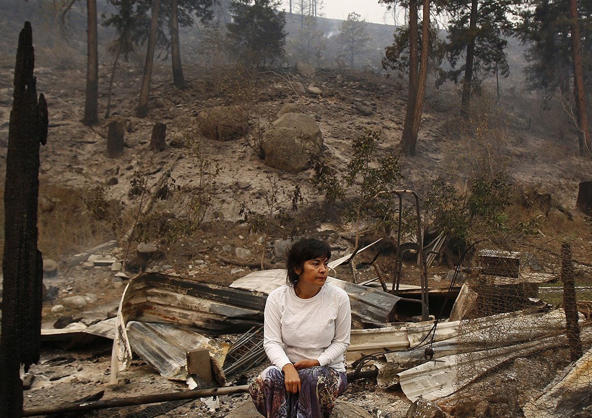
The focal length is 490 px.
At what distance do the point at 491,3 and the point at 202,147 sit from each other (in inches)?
565

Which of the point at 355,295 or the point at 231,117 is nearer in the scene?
the point at 355,295

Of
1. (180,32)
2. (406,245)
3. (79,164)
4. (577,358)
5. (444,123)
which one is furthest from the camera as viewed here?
(180,32)

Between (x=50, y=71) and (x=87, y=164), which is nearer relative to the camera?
(x=87, y=164)

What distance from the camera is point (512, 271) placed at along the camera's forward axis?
5.87m

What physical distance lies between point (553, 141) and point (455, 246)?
52.4 ft

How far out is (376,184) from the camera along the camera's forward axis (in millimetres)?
10706

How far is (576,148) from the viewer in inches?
926

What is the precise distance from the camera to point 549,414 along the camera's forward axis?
370 cm

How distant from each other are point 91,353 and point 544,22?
77.3 ft

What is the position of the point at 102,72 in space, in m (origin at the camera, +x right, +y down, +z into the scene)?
(-9.93, -6.98, 26.16)

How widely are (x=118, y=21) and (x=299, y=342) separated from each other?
2141 cm

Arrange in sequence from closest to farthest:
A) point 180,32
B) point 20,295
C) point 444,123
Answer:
point 20,295 < point 444,123 < point 180,32

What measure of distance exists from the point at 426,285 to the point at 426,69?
13545 mm

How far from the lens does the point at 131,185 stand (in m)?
15.7

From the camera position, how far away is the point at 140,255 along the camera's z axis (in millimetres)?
12069

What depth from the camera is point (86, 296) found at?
33.6 feet

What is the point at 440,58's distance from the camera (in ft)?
71.1

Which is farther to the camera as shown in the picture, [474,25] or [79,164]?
[474,25]

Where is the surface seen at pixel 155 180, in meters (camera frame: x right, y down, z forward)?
(-4.42, -0.87, 15.74)

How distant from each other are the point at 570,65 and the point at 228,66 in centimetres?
1941

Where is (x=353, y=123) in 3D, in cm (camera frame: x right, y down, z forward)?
(235, -342, 1998)

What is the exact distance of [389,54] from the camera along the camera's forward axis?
2015cm
